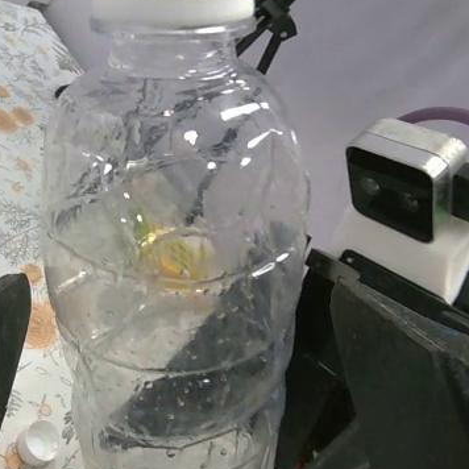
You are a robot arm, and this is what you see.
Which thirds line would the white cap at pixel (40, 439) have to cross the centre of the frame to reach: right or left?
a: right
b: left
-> a
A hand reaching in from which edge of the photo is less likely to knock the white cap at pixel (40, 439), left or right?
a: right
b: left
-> a
